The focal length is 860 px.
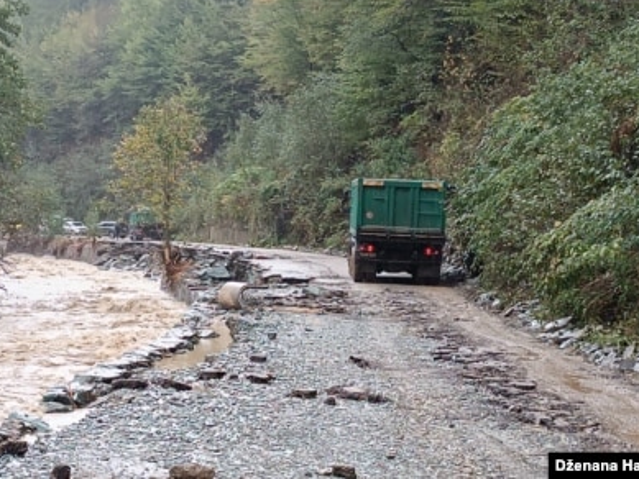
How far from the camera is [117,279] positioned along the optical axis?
27.7m

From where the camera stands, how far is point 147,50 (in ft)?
213

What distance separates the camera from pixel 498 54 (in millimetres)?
25795

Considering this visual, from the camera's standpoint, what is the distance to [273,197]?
124ft

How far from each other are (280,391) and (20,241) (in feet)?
114

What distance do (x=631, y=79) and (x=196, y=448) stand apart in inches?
392

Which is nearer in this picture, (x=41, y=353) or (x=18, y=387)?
(x=18, y=387)

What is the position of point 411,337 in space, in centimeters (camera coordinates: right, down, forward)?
(125, 134, 1189)

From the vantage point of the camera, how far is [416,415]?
7.25m

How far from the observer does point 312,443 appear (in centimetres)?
634

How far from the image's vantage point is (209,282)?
21.9 m

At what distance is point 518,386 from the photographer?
8489 millimetres

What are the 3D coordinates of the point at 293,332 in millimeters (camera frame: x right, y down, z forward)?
(-380, 1328, 12266)

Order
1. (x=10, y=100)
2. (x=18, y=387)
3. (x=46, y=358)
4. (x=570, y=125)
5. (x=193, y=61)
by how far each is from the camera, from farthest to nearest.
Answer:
1. (x=193, y=61)
2. (x=10, y=100)
3. (x=570, y=125)
4. (x=46, y=358)
5. (x=18, y=387)

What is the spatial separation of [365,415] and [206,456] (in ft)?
5.60

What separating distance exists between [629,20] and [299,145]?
1930 cm

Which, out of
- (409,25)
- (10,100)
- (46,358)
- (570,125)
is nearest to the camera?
(46,358)

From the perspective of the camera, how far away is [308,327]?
41.8ft

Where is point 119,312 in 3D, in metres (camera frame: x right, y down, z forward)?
(-4.28, 1.57, 17.98)

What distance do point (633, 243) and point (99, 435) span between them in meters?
7.24

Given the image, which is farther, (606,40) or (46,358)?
(606,40)

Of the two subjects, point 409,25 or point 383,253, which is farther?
point 409,25
